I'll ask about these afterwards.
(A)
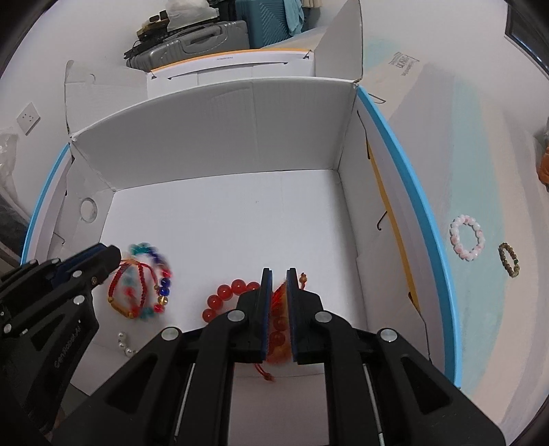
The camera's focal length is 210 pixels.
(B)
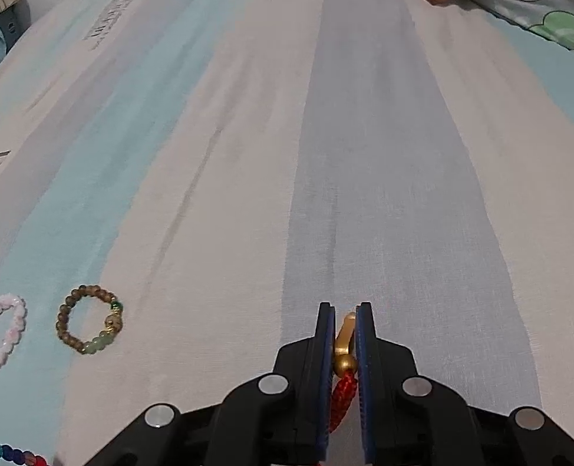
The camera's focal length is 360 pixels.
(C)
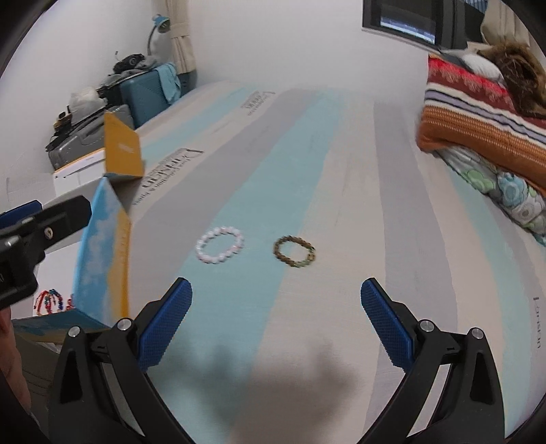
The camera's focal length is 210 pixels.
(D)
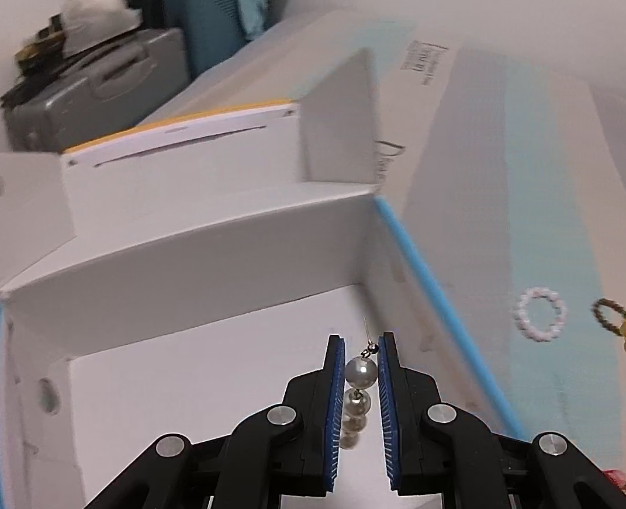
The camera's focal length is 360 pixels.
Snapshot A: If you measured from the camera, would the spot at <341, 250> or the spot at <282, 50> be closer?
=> The closer one is the spot at <341, 250>.
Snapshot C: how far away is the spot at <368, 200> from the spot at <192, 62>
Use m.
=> 1.243 metres
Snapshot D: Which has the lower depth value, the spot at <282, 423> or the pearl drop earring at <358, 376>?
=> The spot at <282, 423>, it seems.
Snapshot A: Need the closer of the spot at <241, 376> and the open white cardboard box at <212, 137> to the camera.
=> The spot at <241, 376> is nearer.
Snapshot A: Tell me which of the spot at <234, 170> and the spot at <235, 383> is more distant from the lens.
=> It's the spot at <234, 170>.
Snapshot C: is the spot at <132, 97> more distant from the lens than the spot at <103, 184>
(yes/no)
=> yes
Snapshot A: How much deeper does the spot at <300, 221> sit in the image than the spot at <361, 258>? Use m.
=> Roughly 0.033 metres farther from the camera.
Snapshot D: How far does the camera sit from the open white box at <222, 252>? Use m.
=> It's roughly 0.272 metres from the lens.
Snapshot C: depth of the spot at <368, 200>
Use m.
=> 0.410 metres, roughly.
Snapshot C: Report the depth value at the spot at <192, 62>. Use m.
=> Approximately 0.902 metres.
